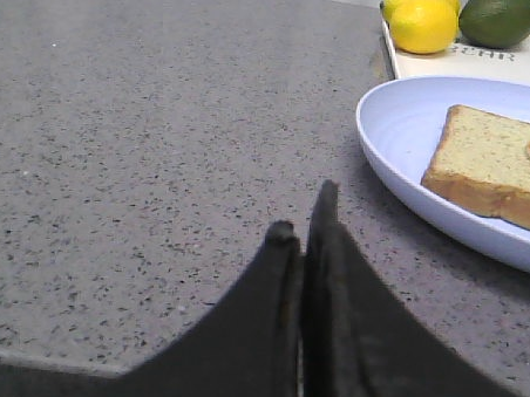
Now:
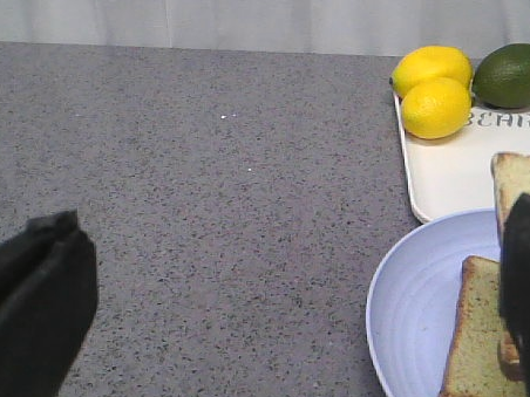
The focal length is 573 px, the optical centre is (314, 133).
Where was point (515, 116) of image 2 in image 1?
[496, 53]
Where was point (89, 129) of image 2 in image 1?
[77, 7]
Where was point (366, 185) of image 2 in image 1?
[353, 73]
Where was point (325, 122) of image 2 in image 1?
[314, 35]
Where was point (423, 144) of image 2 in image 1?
[410, 57]
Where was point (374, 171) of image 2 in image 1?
[361, 67]
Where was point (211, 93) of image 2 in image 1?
[202, 5]
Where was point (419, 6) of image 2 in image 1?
out of view
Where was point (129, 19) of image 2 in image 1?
out of view
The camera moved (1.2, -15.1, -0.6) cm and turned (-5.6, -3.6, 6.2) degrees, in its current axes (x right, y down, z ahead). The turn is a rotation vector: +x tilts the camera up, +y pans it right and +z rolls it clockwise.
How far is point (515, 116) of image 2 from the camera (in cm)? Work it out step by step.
Same point in image 1: (496, 53)
Lens distortion: small
Corrected for the turn = (496, 53) rotated by (5.6, 3.6, -6.2) degrees = (527, -30)
Disparity in y = -30 - 116 = -146 px
Pixels from centre = -30 - 133 = -163 px
Depth = (focal length * move down - pixels from centre * move ahead) / disparity = (573 * (-15.1) - (-163) * (-0.6)) / (-146) = (-8652.3 - 97.8) / (-146) = -8750.1 / (-146) = 59.9 cm
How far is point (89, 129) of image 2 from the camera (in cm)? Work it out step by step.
Same point in image 1: (77, 7)
Lens distortion: small
Corrected for the turn = (77, 7) rotated by (5.6, 3.6, -6.2) degrees = (98, -24)
Disparity in y = -24 - 129 = -153 px
Pixels from centre = -24 - 133 = -157 px
Depth = (focal length * move down - pixels from centre * move ahead) / disparity = (573 * (-15.1) - (-157) * (-0.6)) / (-153) = (-8652.3 - 94.2) / (-153) = -8746.5 / (-153) = 57.2 cm
